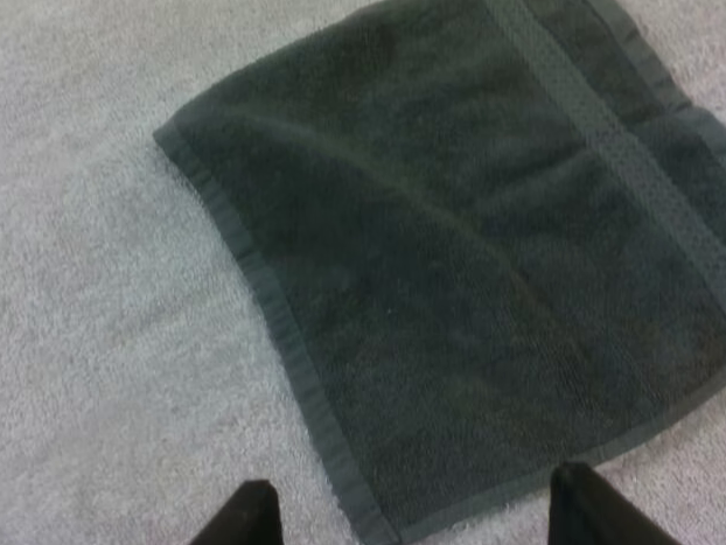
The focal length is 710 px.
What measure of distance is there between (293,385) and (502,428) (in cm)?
8.4

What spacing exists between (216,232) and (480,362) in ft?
0.428

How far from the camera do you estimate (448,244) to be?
30.1 cm

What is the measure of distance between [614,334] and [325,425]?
122mm

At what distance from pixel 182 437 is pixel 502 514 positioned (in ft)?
0.423

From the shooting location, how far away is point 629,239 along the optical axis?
1.005 feet

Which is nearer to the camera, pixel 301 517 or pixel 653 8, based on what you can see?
pixel 301 517

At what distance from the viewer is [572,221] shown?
31.0 centimetres

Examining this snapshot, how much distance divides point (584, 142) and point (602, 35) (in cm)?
6.6

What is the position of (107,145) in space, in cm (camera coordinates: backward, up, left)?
(-34.3, 6.0, 12.1)

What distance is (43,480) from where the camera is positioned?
0.282m

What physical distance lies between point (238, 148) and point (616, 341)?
18.4cm

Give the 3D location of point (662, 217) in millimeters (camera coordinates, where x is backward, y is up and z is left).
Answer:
(-309, 24, -130)

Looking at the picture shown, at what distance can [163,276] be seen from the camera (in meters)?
0.314

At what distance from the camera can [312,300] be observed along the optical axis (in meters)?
0.300

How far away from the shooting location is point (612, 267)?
300 mm

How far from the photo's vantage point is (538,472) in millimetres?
266

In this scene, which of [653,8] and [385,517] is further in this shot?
[653,8]

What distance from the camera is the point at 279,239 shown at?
31.4cm

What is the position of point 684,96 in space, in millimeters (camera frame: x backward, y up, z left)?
(-339, 84, -153)
